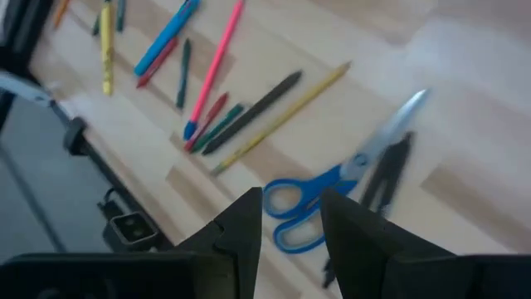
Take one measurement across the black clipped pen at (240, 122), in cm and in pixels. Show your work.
Physical size ≈ 14.5 cm
Opposite edges: (203, 155), (301, 71)
Size in pixels = sqrt((301 - 203)^2 + (155 - 71)^2) = 129 px
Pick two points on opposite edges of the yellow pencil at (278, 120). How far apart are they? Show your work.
Physical size ≈ 19.1 cm
Opposite edges: (212, 174), (350, 63)
Size in pixels = sqrt((350 - 212)^2 + (174 - 63)^2) = 177 px
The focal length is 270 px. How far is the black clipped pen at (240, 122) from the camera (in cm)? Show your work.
Depth = focal length * physical size / size in pixels = 270 * 14.5 / 129 = 30.3 cm
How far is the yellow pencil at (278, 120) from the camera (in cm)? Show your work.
Depth = focal length * physical size / size in pixels = 270 * 19.1 / 177 = 29.1 cm
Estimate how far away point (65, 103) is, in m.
0.452
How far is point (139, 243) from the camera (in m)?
0.309
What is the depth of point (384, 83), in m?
0.241
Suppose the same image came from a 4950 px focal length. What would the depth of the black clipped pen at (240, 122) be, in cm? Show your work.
Depth = focal length * physical size / size in pixels = 4950 * 14.5 / 129 = 556.4 cm
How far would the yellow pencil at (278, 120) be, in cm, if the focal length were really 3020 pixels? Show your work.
Depth = focal length * physical size / size in pixels = 3020 * 19.1 / 177 = 325.9 cm
